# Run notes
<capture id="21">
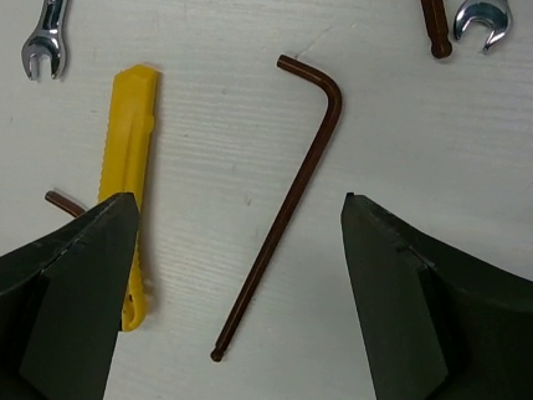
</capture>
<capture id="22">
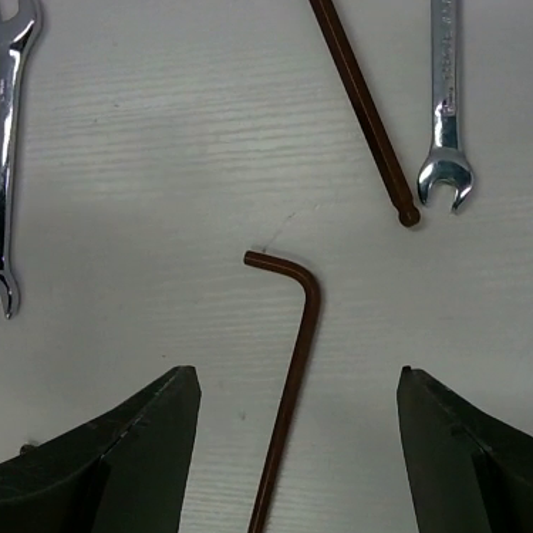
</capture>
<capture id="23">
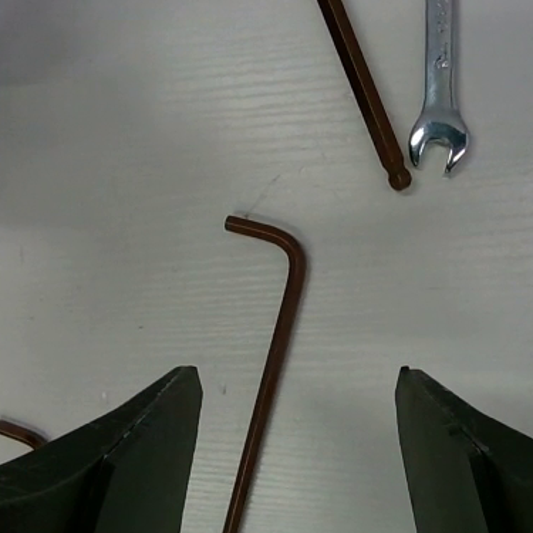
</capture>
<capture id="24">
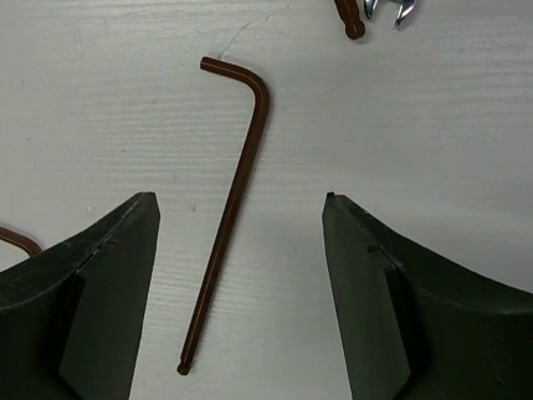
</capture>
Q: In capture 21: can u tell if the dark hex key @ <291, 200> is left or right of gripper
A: Right for the dark hex key @ <291, 200>.
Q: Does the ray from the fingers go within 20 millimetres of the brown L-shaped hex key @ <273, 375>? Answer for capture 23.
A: nope
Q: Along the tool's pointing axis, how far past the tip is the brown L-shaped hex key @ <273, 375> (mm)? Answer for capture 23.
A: 35 millimetres in the pointing direction.
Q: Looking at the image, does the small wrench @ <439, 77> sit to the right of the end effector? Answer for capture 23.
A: yep
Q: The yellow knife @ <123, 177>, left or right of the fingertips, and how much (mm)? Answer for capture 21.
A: Probably 53 millimetres left.
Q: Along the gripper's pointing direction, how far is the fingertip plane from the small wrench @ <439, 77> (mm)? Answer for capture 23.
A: Around 101 millimetres to go.
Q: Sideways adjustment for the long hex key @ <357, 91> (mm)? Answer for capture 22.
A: Close to 22 millimetres right.
